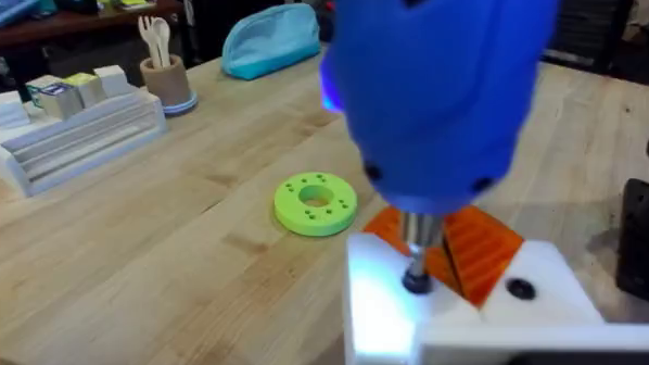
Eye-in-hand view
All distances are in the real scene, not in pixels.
**Question:** Measure how far the spot at pixel column 14, row 228 and the spot at pixel column 180, row 105 are from each other. Roughly is fine. Tell me briefly.
**Answer:** roughly 26 cm

**Question:** Say the depth of the spot at pixel column 14, row 228. Roughly is fine. Answer in a sentence.
**Answer:** It's about 39 cm away.

**Question:** Estimate depth: the spot at pixel column 180, row 105. Roughly is fine. Tell me briefly.
**Answer:** Close to 58 cm.

